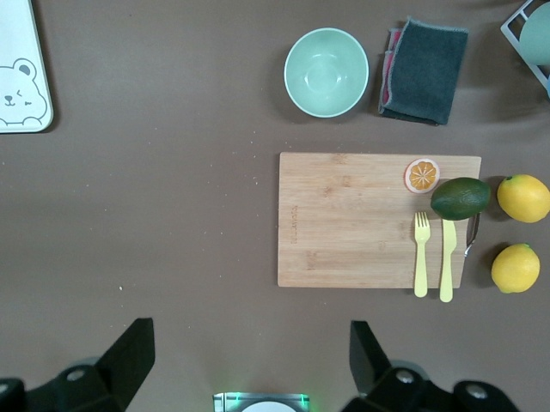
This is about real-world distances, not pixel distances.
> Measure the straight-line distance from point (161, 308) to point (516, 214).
63.8 centimeters
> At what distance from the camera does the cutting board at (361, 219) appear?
56.1 centimeters
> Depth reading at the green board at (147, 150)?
not in this picture
